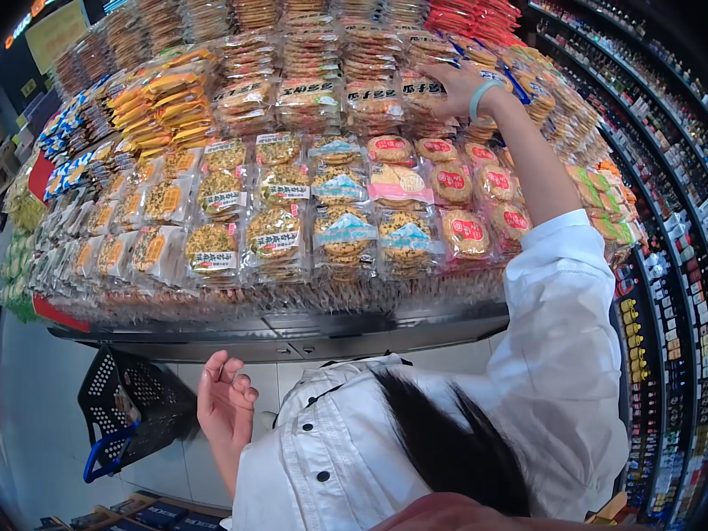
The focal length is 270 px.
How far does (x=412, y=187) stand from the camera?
1.264ft

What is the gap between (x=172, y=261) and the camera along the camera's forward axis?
32.3 cm

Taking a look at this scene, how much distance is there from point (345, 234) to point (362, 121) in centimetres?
21.6

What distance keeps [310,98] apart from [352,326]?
58.3 cm

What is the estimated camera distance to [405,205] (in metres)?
0.394

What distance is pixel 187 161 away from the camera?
0.379 m

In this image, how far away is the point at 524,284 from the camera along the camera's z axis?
0.266 meters

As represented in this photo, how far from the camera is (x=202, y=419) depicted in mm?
257

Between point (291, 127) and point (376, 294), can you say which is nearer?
point (291, 127)

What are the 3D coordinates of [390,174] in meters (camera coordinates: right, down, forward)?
(0.055, -0.137, 0.392)

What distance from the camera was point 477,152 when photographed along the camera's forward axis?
444mm

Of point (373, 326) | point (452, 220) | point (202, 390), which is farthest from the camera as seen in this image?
point (373, 326)

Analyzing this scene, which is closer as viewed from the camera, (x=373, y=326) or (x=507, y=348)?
(x=507, y=348)

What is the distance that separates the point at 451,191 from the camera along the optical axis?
394 millimetres

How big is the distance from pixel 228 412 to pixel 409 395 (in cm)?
24.1

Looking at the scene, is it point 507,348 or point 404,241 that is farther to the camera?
point 404,241

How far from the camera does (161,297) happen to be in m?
0.394

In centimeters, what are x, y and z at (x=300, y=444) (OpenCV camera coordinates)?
(-5.1, 17.5, 22.4)

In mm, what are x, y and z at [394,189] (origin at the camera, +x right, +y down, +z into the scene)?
(58, -109, 382)

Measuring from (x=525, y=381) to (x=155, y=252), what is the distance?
1.458ft

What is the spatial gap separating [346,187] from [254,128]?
7.70 inches

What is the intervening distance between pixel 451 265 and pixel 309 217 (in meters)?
0.215

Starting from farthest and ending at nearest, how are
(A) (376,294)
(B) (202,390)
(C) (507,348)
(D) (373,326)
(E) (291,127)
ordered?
(D) (373,326), (A) (376,294), (E) (291,127), (B) (202,390), (C) (507,348)
